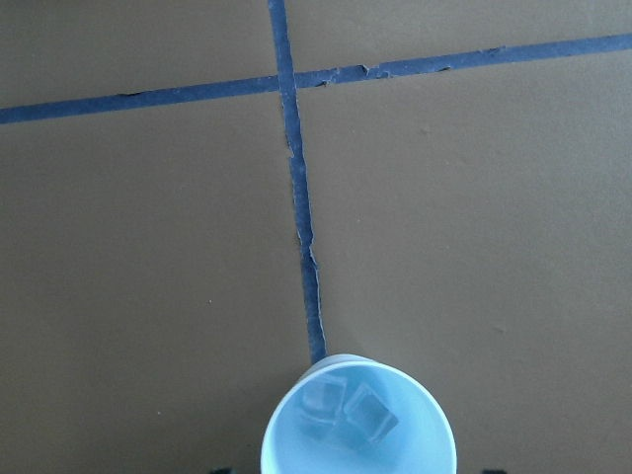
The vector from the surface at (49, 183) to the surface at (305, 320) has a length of 174 mm.
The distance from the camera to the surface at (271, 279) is 270 mm.
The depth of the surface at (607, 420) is 263 mm.
